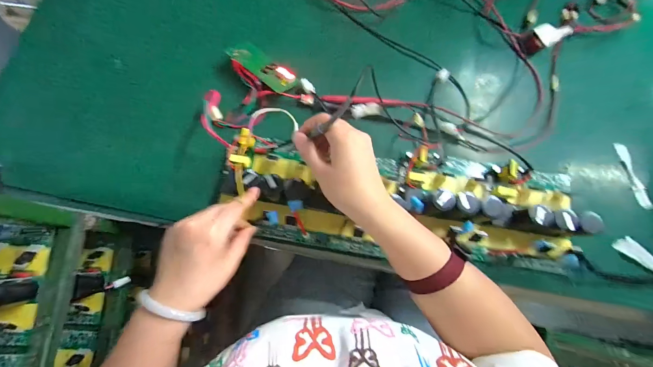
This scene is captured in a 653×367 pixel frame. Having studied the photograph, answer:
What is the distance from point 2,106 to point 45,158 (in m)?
0.10

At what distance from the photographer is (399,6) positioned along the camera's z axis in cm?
50.3

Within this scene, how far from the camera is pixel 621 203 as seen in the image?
45.6cm

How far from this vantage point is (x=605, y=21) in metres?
0.48

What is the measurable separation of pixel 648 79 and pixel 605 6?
0.15 m

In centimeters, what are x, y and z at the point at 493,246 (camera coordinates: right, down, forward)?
(22.7, 8.6, 41.4)

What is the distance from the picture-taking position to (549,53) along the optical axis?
45.9cm

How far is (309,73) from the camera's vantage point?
542 mm

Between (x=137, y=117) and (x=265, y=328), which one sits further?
(x=137, y=117)

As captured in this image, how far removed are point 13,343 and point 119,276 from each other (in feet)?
0.46

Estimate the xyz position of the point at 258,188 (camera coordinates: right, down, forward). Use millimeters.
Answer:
(-83, 7, 374)

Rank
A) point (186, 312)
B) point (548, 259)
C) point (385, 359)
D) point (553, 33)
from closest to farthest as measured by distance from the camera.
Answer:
point (385, 359), point (186, 312), point (548, 259), point (553, 33)

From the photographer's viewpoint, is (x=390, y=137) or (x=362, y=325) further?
(x=390, y=137)

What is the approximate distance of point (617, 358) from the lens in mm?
610

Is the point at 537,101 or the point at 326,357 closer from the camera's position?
the point at 326,357

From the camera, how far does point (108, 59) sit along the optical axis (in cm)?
47.0

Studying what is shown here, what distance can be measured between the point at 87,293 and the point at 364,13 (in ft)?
2.01

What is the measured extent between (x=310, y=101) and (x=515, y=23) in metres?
0.35

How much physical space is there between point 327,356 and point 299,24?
49.4 centimetres

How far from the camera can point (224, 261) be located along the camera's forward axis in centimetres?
32.9

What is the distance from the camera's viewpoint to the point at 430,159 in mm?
439

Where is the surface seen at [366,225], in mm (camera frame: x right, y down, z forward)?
(40, 43, 311)

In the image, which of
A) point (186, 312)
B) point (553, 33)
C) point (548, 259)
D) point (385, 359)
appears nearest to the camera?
point (385, 359)
